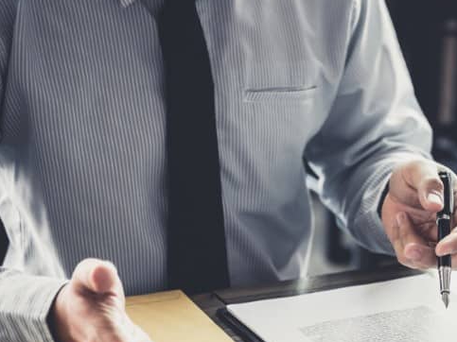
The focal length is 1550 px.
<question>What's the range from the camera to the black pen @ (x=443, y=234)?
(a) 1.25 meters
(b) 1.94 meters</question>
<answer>a</answer>
